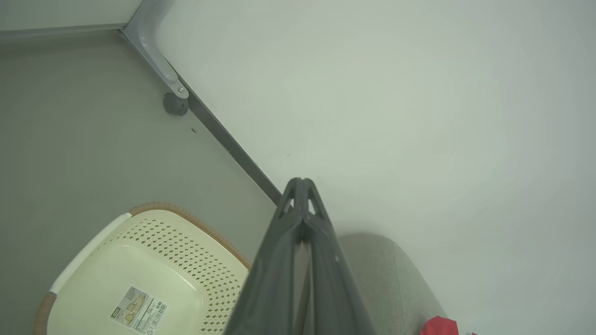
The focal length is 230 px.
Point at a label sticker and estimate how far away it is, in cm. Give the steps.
Pixel: (139, 311)
Opposite edges: (120, 302), (160, 321)
Size in pixels = √((160 − 120)² + (321 − 302)²) = 44 px
Physical size ≈ 8.0 cm
Distance from the camera = focal length × physical size ÷ size in pixels = 230 × 8.0 ÷ 44 = 41.8 cm
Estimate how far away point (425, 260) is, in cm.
84.5
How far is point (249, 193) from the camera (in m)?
0.773
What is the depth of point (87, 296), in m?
0.354
